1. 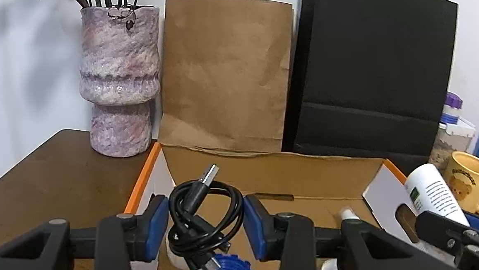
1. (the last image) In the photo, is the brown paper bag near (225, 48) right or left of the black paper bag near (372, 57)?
left
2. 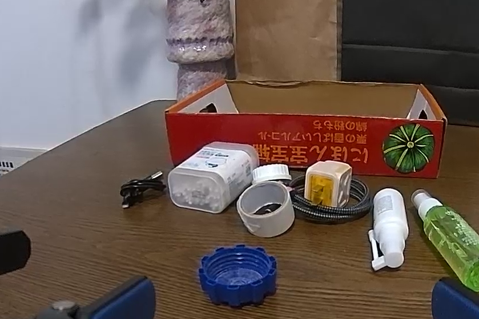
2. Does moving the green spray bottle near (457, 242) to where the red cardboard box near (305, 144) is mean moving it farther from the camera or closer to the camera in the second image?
farther
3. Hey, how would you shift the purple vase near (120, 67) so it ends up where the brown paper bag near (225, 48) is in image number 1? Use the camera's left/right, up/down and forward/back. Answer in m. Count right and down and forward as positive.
+0.158, -0.036, +0.039
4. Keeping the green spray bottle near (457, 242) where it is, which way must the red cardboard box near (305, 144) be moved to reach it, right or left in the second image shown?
right
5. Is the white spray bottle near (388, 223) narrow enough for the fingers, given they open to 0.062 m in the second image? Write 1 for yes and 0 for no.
1
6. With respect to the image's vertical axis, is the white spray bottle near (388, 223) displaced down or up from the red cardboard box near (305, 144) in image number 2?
down
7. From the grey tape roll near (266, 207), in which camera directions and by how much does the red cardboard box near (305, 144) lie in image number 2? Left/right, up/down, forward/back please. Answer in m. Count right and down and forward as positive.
+0.038, -0.067, +0.103
